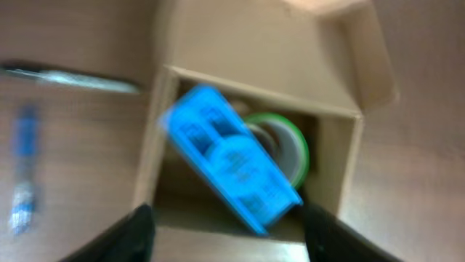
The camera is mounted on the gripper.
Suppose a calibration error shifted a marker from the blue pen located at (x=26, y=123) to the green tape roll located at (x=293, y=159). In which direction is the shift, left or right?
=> right
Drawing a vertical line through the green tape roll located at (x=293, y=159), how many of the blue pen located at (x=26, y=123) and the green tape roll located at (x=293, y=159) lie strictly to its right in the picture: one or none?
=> none
